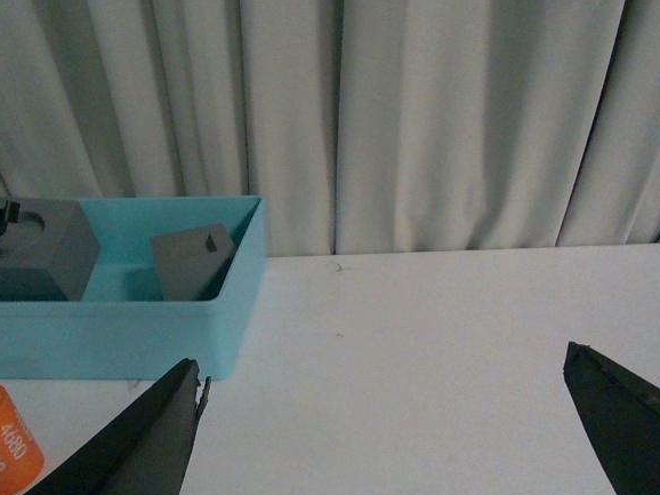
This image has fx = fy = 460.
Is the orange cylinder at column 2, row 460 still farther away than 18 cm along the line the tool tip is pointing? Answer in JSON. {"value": false}
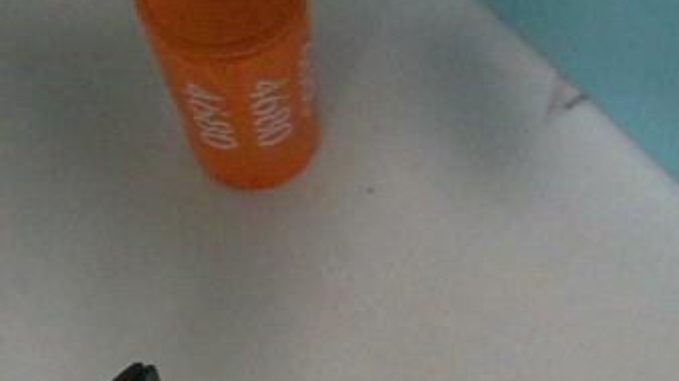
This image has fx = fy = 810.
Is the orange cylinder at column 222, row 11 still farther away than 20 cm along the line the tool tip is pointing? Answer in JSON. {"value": false}
